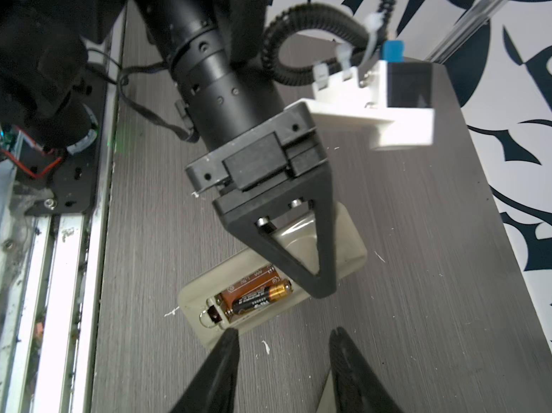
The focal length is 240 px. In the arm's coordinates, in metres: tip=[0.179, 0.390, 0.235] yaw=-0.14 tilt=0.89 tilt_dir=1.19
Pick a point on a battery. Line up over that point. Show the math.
Battery: pixel (259, 300)
Spot straight below the gripper: (251, 326)
Offset right in the image ≈ 0.003 m
Offset up in the image ≈ 0.016 m
Image right, in the arm's axes = (cos(yaw), sin(yaw)) = (cos(-0.14), sin(-0.14)) = (0.990, -0.140)
Image up, in the arm's axes = (-sin(yaw), cos(yaw)) = (0.140, 0.990)
Move = offset right * image right + offset up * image up = 0.003 * (0.990, -0.140) + 0.016 * (0.140, 0.990) = (0.005, 0.015) m
Target = tip + move = (0.179, 0.390) + (0.005, 0.015) = (0.184, 0.405) m
Distance to move = sqrt(0.005^2 + 0.015^2) = 0.016 m
Lined up before the move (within 0.02 m)? 0.016 < 0.02, so yes
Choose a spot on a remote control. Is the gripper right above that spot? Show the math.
Remote control: pixel (350, 246)
Spot straight below the gripper: (251, 326)
Offset right in the image ≈ 0.056 m
Offset up in the image ≈ 0.046 m
Image right, in the arm's axes = (cos(yaw), sin(yaw)) = (cos(-0.14), sin(-0.14)) = (0.990, -0.140)
Image up, in the arm's axes = (-sin(yaw), cos(yaw)) = (0.140, 0.990)
Move = offset right * image right + offset up * image up = 0.056 * (0.990, -0.140) + 0.046 * (0.140, 0.990) = (0.062, 0.038) m
Target = tip + move = (0.179, 0.390) + (0.062, 0.038) = (0.241, 0.428) m
Distance to move = sqrt(0.062^2 + 0.038^2) = 0.073 m
Lined up (within 0.02 m)? 0.073 >= 0.02, so no
